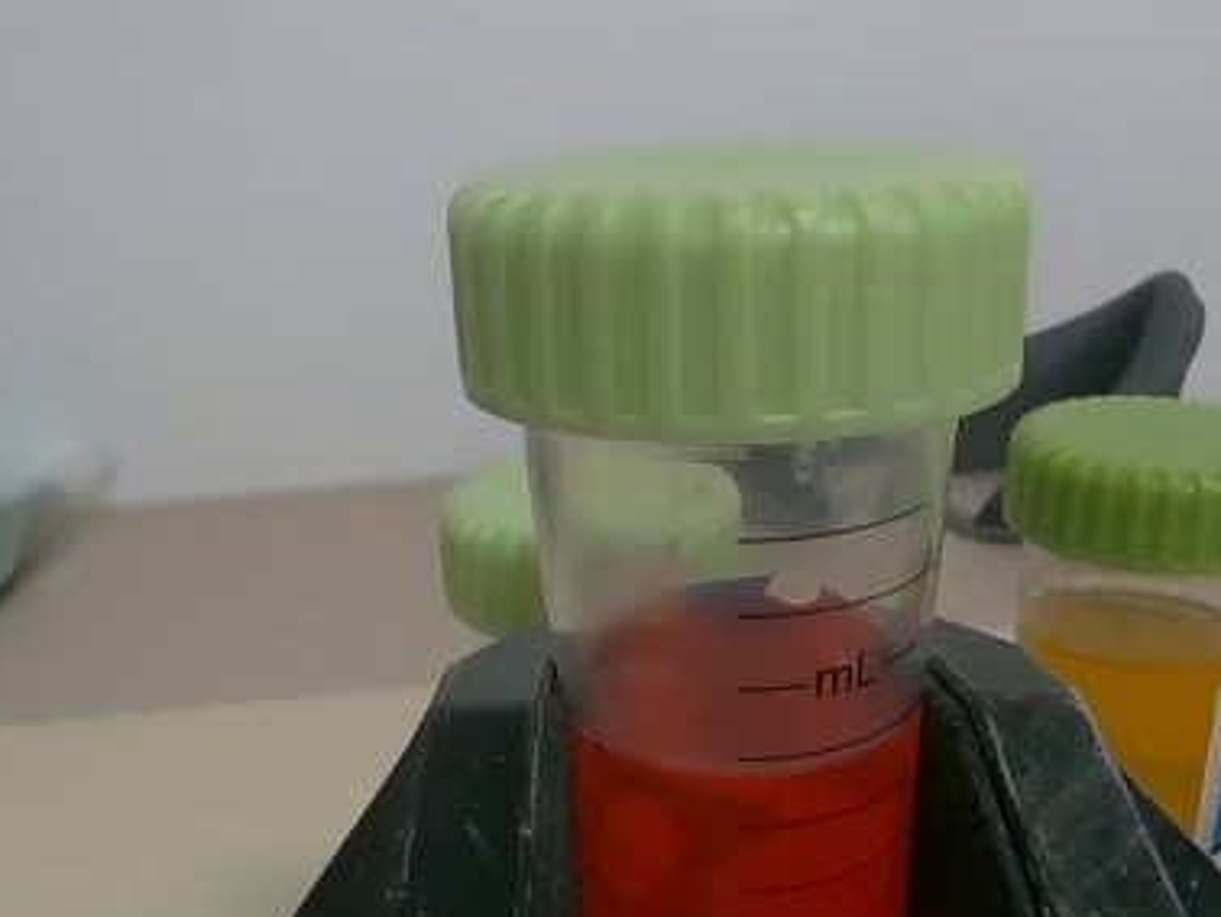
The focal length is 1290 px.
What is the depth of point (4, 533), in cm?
47.0
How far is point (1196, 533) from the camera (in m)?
0.155
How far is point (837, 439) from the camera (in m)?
0.067
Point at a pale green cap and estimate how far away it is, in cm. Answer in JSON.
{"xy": [678, 293], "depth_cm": 6.3}
